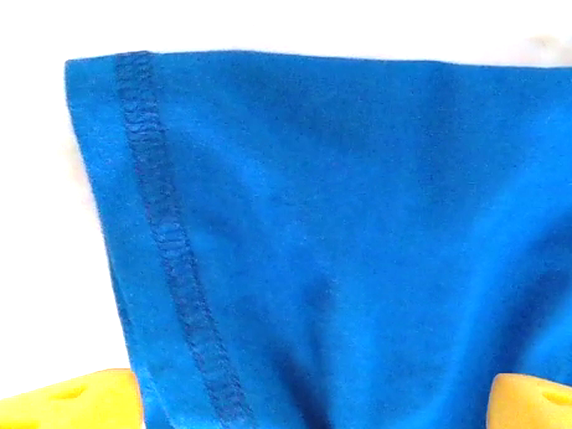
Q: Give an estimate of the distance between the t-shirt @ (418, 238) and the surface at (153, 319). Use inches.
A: Around 2.9 inches
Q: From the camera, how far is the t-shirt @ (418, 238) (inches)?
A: Around 5.4 inches
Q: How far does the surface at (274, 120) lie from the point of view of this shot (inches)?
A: Around 5.0 inches
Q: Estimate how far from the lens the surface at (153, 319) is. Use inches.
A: Around 4.8 inches
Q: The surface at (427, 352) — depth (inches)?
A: Around 5.4 inches
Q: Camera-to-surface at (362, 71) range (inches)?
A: Around 5.2 inches
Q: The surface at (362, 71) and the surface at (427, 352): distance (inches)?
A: Around 3.2 inches
